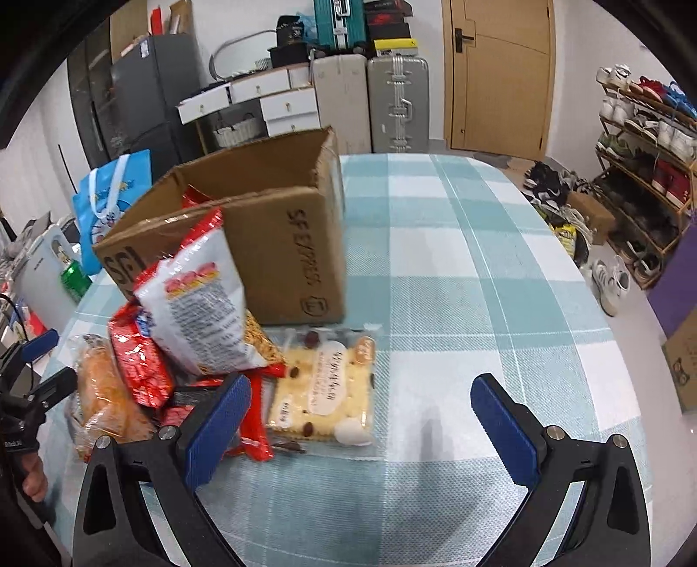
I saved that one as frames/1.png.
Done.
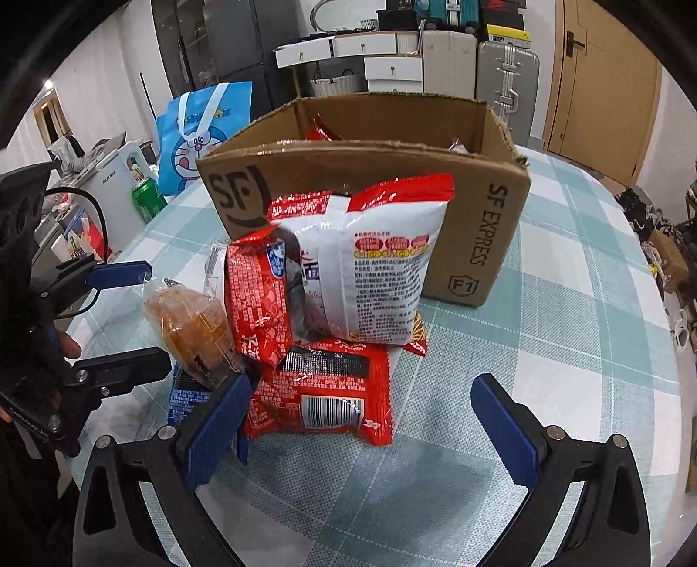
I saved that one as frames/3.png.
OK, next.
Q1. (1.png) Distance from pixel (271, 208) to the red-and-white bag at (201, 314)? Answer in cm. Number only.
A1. 7.6

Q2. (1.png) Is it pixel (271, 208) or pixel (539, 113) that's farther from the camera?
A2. pixel (539, 113)

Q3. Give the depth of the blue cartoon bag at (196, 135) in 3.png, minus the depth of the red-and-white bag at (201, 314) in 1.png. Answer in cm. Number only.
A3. 34.6

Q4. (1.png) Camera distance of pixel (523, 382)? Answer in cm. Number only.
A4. 17.4

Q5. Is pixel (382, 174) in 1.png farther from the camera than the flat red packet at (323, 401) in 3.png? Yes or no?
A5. Yes

